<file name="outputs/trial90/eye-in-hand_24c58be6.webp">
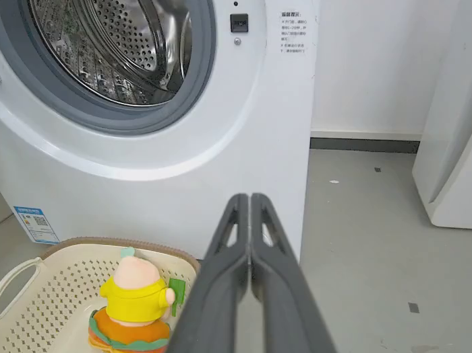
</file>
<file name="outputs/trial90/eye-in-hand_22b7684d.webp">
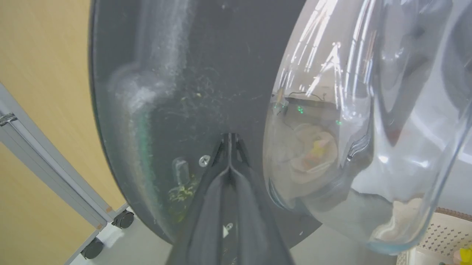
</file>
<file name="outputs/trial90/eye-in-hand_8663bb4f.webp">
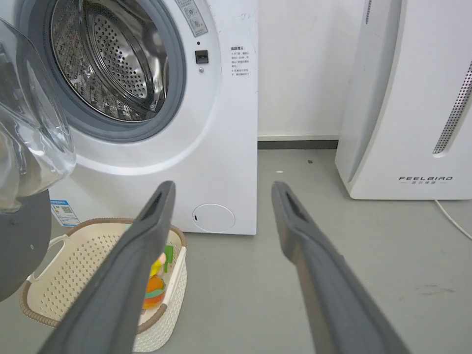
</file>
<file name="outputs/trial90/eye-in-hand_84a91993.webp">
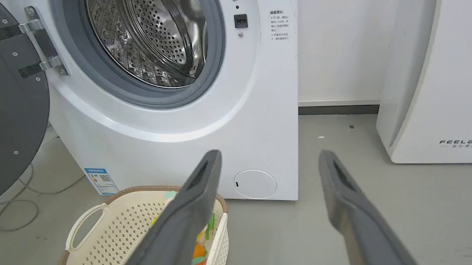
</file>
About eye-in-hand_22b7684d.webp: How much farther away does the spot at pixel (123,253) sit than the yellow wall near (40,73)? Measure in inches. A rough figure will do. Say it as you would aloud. six inches
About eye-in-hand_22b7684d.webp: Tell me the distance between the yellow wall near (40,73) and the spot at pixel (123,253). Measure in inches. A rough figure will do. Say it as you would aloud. twenty-five inches
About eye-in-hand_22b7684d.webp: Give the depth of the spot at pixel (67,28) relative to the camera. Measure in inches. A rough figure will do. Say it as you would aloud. nineteen inches
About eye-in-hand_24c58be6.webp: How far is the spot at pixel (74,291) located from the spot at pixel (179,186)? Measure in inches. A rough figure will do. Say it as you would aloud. eleven inches
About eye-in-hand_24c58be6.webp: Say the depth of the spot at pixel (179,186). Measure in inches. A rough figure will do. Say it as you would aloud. twenty-two inches
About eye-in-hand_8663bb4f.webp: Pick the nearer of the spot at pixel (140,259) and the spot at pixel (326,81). the spot at pixel (140,259)
